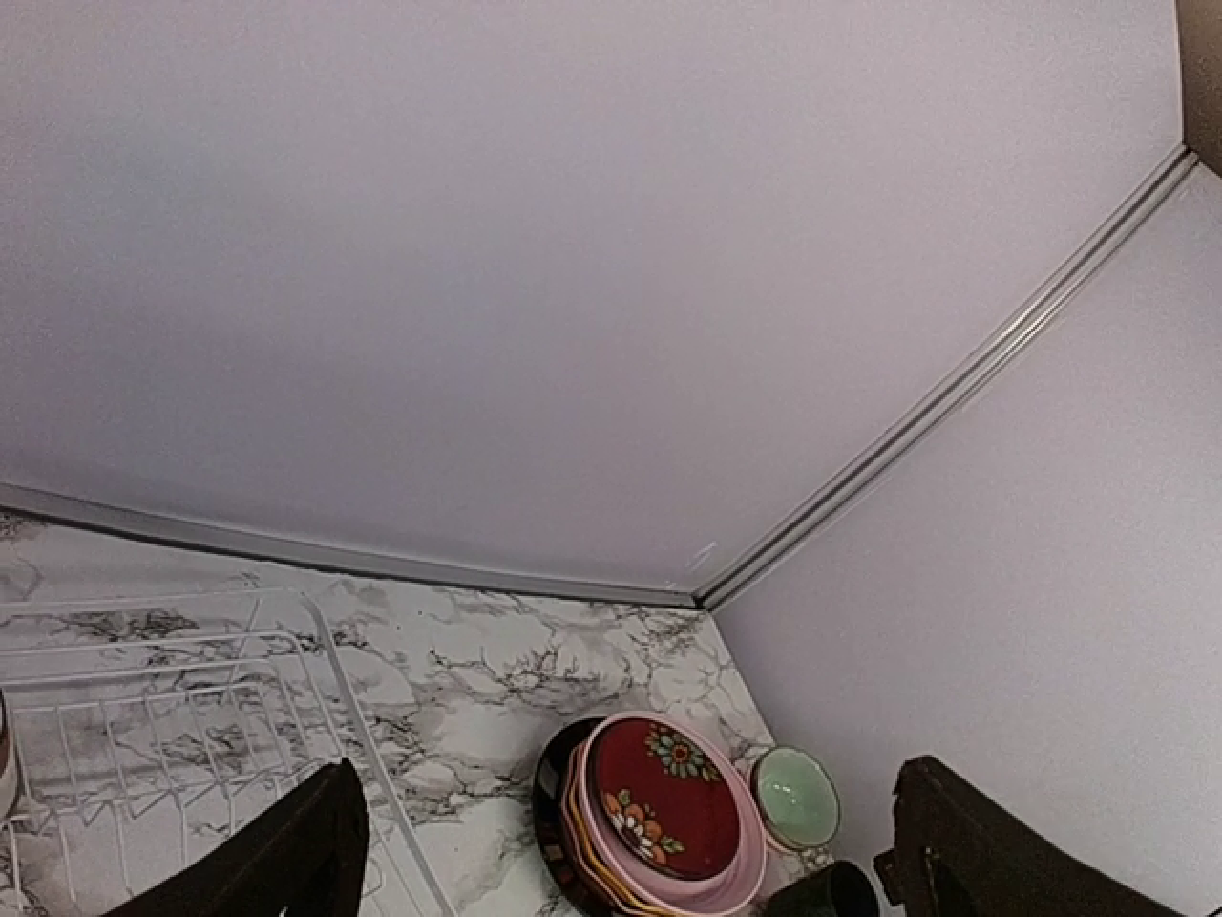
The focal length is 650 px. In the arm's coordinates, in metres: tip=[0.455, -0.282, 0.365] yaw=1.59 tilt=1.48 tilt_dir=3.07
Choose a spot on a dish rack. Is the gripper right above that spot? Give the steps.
Dish rack: at (167, 715)
Where the gripper would land: below the image
Gap right in the image ≈ -0.090 m
Gap up in the image ≈ 0.144 m
Image right, in the arm's axes = (cos(yaw), sin(yaw)) = (cos(1.59), sin(1.59)) = (-0.019, 1.000)
Image up, in the arm's axes = (-sin(yaw), cos(yaw)) = (-1.000, -0.019)
Move = gap right · image right + gap up · image up = -0.090 · (-0.019, 1.000) + 0.144 · (-1.000, -0.019) = (-0.142, -0.093) m
Target = tip + move = (0.455, -0.282) + (-0.142, -0.093) = (0.313, -0.375) m
Distance to move = √((-0.142)² + (-0.093)²) = 0.170 m
Lined up (within 0.02 m)? 0.170 ≥ 0.02, so no
